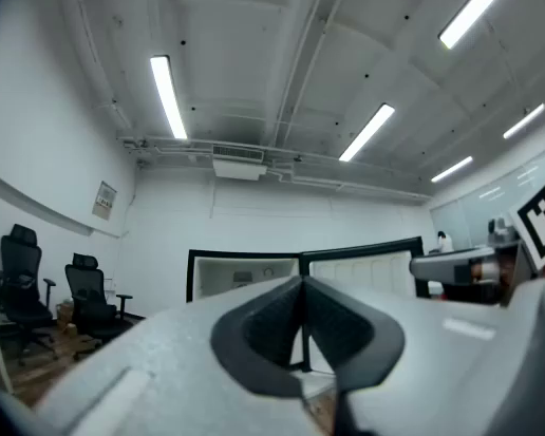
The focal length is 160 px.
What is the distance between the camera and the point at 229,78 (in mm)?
1646

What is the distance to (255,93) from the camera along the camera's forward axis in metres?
1.875

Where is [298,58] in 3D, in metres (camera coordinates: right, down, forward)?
(0.240, -1.806, 1.280)

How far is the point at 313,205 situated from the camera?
131.50 inches

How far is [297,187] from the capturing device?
3.380 m

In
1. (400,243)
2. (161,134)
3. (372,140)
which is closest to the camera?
(400,243)

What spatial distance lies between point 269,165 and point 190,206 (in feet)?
5.525

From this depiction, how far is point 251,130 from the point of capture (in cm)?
257.0

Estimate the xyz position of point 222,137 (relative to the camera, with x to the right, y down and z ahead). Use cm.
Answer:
(-97.6, -148.6, 274.3)

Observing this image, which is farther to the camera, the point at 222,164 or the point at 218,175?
the point at 218,175

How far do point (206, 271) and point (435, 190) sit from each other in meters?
6.226

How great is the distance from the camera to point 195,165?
306.1cm

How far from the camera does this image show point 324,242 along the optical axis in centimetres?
318.4

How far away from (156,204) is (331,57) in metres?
3.734

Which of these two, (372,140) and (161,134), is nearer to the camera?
(161,134)

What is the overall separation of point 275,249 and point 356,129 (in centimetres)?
280.3

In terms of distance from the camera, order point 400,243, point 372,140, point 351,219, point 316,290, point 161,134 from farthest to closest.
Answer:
point 351,219 > point 372,140 > point 161,134 > point 400,243 > point 316,290

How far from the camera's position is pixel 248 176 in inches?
118.55

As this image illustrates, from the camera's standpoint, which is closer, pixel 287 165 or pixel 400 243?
pixel 400 243

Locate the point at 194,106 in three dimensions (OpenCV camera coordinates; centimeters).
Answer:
(-126.4, -169.8, 204.3)

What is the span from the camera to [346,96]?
1.890 meters

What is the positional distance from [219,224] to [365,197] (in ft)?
11.508

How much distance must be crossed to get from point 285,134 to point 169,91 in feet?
6.370
